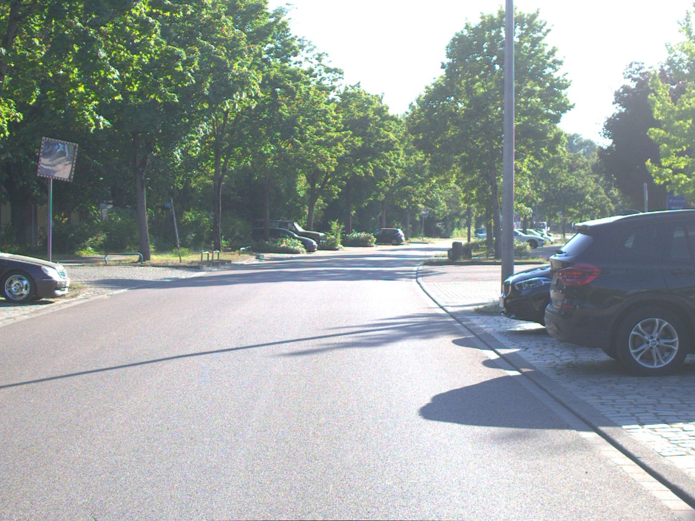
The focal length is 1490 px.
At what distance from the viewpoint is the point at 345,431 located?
36.1 feet

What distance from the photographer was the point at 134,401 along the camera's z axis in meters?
12.8

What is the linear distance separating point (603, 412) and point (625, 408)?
0.35 m

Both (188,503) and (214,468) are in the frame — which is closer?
(188,503)

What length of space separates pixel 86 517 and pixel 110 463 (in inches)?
64.6

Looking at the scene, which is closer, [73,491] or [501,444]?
[73,491]

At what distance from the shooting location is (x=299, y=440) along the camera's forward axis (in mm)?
10717

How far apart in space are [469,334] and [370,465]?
11.2m

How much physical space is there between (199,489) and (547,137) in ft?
176

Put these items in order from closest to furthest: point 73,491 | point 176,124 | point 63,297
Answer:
1. point 73,491
2. point 63,297
3. point 176,124

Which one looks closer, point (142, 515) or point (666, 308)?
point (142, 515)

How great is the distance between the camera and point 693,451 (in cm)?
1013

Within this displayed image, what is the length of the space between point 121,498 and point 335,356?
885cm

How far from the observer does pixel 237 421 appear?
11617 mm

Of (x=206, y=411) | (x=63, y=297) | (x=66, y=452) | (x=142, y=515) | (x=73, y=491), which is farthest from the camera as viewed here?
(x=63, y=297)

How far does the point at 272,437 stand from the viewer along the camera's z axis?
35.2 ft

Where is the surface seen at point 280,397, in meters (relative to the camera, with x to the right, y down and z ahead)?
(-0.59, 1.20, 13.18)

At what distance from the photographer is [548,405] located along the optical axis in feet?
42.2

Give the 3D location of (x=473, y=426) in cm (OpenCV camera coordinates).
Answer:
(97, 127, 1150)

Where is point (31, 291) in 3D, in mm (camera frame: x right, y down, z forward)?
(-6366, 631, 29917)

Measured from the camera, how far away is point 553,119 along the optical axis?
75371mm

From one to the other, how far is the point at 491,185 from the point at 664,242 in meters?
62.0

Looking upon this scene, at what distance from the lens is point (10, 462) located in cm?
979
